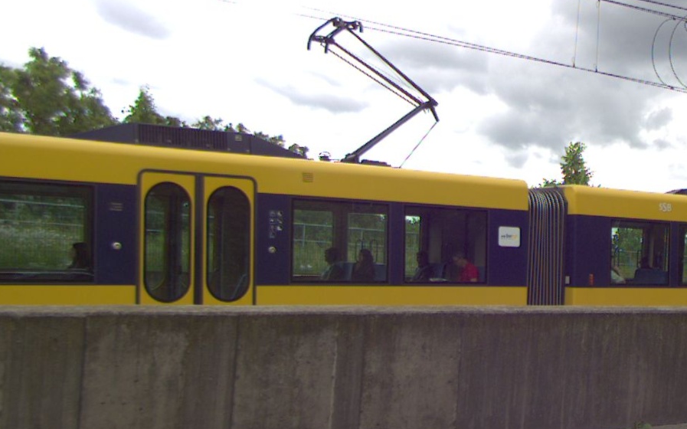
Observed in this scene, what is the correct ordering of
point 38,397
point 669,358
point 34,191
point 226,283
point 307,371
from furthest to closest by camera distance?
point 226,283, point 34,191, point 669,358, point 307,371, point 38,397

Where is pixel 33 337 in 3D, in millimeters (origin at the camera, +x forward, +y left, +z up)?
(4957, 1809, -718)

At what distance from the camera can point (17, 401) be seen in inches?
192

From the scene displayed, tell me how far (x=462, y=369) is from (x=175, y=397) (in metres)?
2.09

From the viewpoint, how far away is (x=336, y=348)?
551cm

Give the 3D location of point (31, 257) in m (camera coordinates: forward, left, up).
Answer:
(9.81, 3.57, -0.52)

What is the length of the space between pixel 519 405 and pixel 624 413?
1.12m

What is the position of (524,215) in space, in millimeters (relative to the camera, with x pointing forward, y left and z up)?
(12420, -3012, 0)

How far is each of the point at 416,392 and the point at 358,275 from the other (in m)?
8.02

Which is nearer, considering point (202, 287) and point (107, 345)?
point (107, 345)

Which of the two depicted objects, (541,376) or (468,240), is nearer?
(541,376)

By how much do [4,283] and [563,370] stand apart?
6.73m

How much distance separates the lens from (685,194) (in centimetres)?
1342

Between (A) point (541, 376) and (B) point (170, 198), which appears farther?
(B) point (170, 198)

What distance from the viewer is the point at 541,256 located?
12.2m

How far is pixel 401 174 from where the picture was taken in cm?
1143

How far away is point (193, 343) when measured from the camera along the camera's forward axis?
520cm

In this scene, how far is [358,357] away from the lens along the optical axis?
219 inches

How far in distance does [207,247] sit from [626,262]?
7161 millimetres

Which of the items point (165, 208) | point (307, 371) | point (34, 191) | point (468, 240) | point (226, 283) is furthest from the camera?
point (468, 240)

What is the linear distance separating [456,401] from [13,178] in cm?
635

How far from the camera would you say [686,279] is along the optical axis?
44.0ft

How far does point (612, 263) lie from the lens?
12.8 meters
